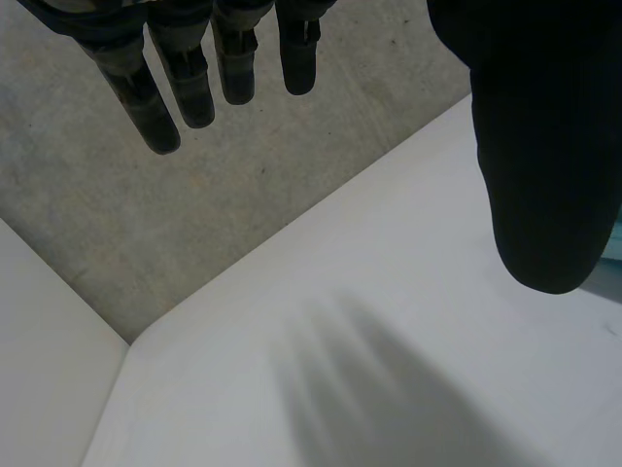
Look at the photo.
> what is the distance from camera to the surface at <469, 118> minus the distance to the surface at <427, 347>
Measure in centimetres. Round it.
33
> what is the distance from camera to the grey concrete wall seen at <195, 215> minus the distance to the surface at <431, 176>
Measure in centimetres. Round it.
13
> What's the distance to the surface at <249, 198> from the camera position? Measure in centimetres. Round it.
65
> Are the camera and the surface at <207, 196> separated by more than 29cm? Answer yes or no.
Yes
